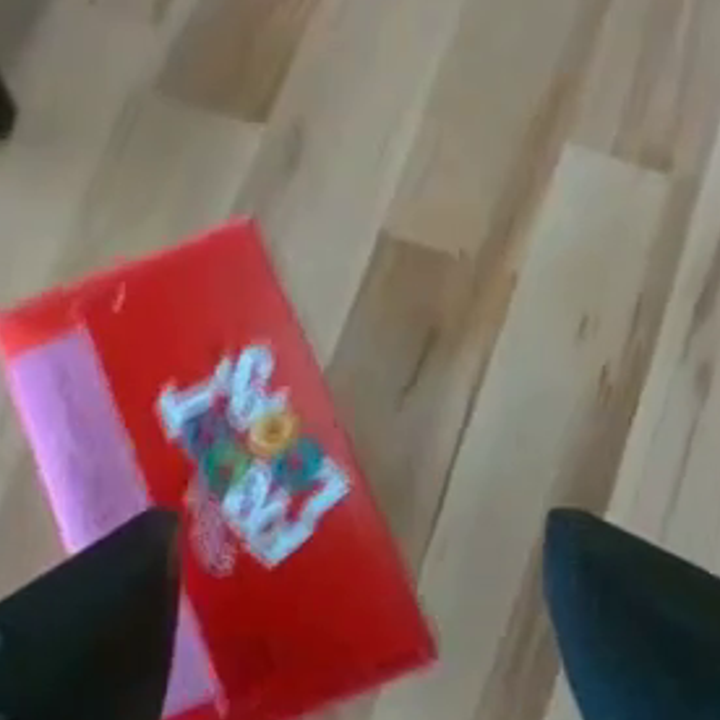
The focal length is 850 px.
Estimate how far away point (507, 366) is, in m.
0.25
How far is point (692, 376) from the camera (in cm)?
24.5
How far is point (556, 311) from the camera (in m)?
0.25
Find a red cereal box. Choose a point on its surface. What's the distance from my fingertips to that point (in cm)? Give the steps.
Where the fingertips would meet: pixel (376, 551), depth ≈ 11.0 cm
Red cereal box: pixel (173, 405), depth ≈ 11.9 cm
Forward = object depth - fingertip depth = 11.9 - 11.0 = 0.9 cm
Right of the fingertips ≈ -2.8 cm
Down from the fingertips ≈ -1.9 cm
Distance = √(forward² + right² + down²) = √(0.9² + (-2.8)² + (-1.9)²) = 3.5 cm
